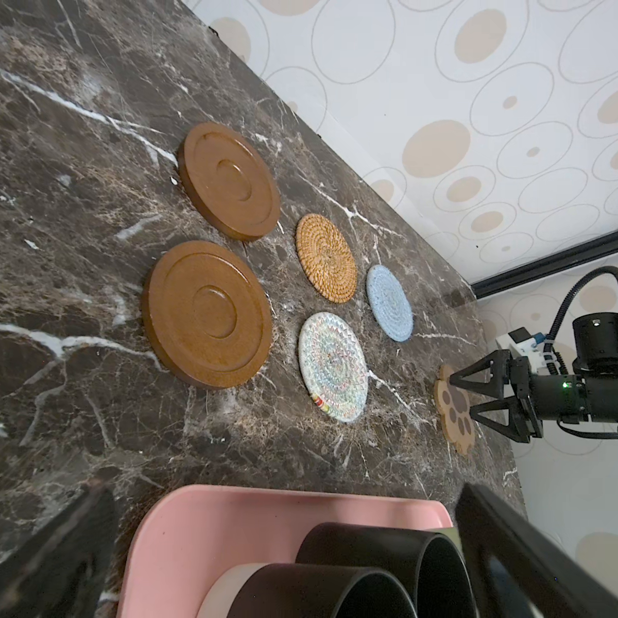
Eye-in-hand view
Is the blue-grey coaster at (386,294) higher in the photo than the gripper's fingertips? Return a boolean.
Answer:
True.
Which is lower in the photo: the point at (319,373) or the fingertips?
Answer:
The fingertips.
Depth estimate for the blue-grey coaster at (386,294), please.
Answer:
19.0 inches.
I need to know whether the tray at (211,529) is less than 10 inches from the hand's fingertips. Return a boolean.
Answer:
True
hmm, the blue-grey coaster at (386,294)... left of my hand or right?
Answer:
Right.
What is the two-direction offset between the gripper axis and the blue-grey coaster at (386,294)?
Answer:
Right 5.6 inches, then down 4.4 inches.
